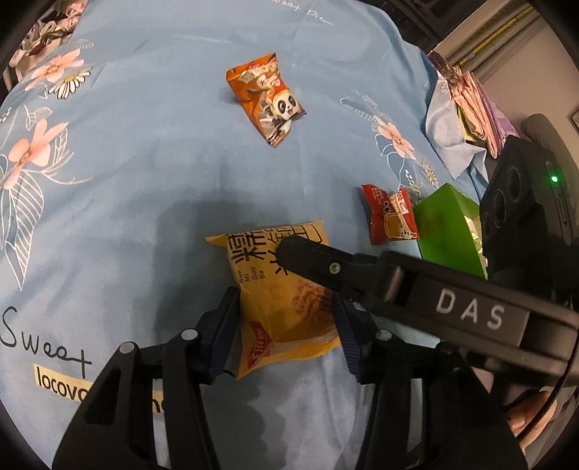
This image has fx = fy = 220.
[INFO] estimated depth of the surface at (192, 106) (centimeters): 17.2
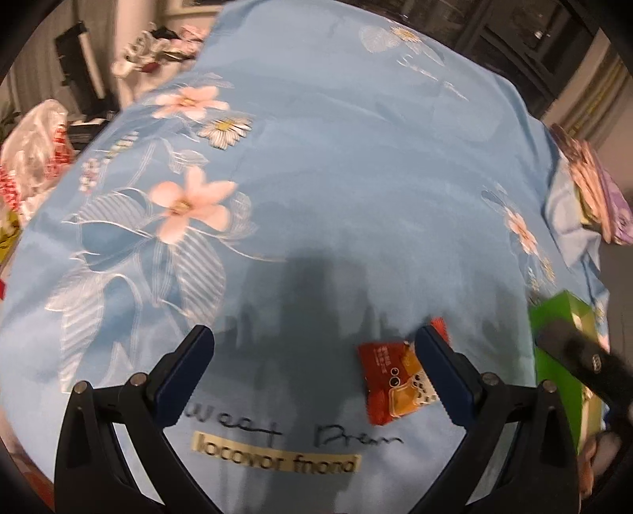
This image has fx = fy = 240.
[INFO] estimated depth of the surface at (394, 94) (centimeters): 37.1
